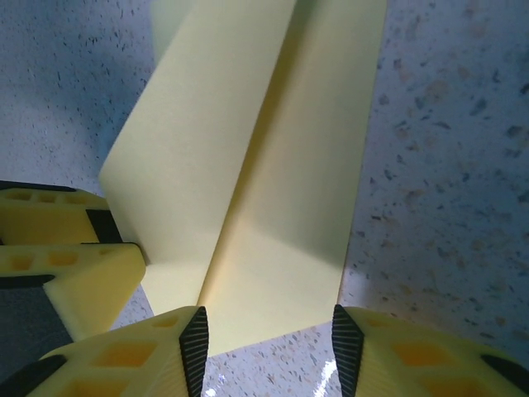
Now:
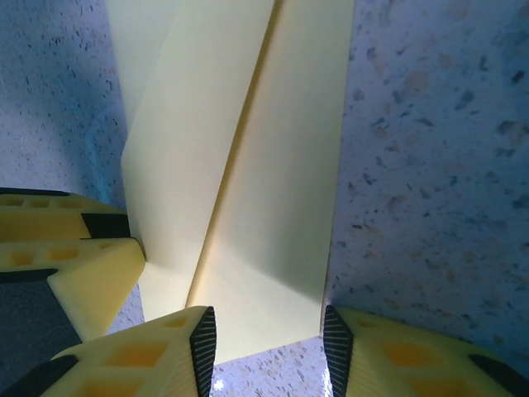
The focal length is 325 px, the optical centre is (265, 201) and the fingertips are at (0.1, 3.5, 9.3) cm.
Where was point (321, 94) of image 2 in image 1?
[350, 98]
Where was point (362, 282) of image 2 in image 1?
[378, 269]
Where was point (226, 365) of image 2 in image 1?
[239, 352]
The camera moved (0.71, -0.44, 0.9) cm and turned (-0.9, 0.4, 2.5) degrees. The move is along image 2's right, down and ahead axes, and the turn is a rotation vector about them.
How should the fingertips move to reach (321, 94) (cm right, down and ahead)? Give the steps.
Same point in image 1: (350, 98)
Lens distortion: small
Corrected for the turn = (350, 98) rotated by (0.9, -0.4, -2.5) degrees = (343, 89)
Parallax in x = 343 − 321 = 22 px
Pixels from centre = 343 − 265 = 78 px
Depth = (focal length × move right − pixels from centre × move ahead) ÷ parallax = (325 × 0.71 − 78 × 0.9) ÷ 22 = (230.75 − 70.2) ÷ 22 = 160.55 ÷ 22 = 7.3 cm
Right of the camera = (x − centre x) × depth ÷ focal length = (321 − 265) × 7.3 ÷ 325 = 1.3 cm
Down from the camera = (y − centre y) × depth ÷ focal length = (94 − 201) × 7.3 ÷ 325 = -2.4 cm
From the fingertips = (right, down, depth) − fingertips = (1.3, -2.4, 7.3) − (0.1, 3.5, 9.3) = (1.2, -5.9, -2.0) cm
Would the fingertips close on that exact spot? no
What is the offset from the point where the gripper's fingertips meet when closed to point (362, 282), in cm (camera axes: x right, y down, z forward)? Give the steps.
Same point in image 1: (378, 269)
Lens distortion: small
Corrected for the turn = (378, 269) rotated by (0.9, -0.4, -2.5) degrees = (378, 259)
Parallax in y = 259 − 282 = -23 px
Pixels from centre = 259 − 201 = 58 px
Depth = (focal length × move down − pixels from centre × move ahead) ÷ parallax = (325 × (-0.44) − 58 × 0.9) ÷ (-23) = (-143 − 52.2) ÷ (-23) = -195.2 ÷ (-23) = 8.5 cm
Right of the camera = (x − centre x) × depth ÷ focal length = (362 − 265) × 8.5 ÷ 325 = 2.5 cm
Down from the camera = (y − centre y) × depth ÷ focal length = (282 − 201) × 8.5 ÷ 325 = 2.1 cm
From the fingertips = (right, down, depth) − fingertips = (2.5, 2.1, 8.5) − (0.1, 3.5, 9.3) = (2.4, -1.4, -0.8) cm
Would the fingertips close on that exact spot? maybe
